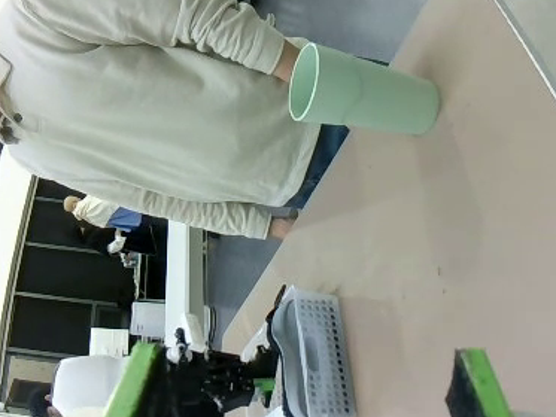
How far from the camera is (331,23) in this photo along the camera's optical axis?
331.5 centimetres

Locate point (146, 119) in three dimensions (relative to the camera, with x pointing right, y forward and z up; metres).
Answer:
(-0.224, 0.892, 0.151)

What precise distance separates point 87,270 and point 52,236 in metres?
0.604

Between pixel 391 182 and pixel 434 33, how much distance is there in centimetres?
19.8

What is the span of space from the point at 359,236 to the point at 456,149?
232mm

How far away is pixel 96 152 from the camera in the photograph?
0.934 meters

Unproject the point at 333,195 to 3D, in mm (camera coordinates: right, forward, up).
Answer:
(88, 858, 20)

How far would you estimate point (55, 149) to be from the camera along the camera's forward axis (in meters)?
0.929

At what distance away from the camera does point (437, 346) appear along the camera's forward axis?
550mm

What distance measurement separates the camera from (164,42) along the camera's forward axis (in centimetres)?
84.2

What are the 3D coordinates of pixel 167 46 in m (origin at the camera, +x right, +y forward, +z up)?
(-0.183, 0.855, 0.268)

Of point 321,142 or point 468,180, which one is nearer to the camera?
point 468,180

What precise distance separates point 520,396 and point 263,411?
0.571 meters

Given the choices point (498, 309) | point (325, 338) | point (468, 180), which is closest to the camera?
point (498, 309)

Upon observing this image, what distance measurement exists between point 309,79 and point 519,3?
1.468 metres

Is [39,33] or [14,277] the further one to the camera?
[14,277]

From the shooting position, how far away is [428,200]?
600 mm

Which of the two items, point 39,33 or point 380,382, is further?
point 39,33

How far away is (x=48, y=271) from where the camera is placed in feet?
20.328

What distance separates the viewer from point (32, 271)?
611.8cm

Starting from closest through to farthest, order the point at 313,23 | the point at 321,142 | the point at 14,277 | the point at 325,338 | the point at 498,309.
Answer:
the point at 498,309
the point at 325,338
the point at 321,142
the point at 313,23
the point at 14,277

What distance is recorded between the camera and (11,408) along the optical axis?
5715 mm

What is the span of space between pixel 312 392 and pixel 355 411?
0.069 meters
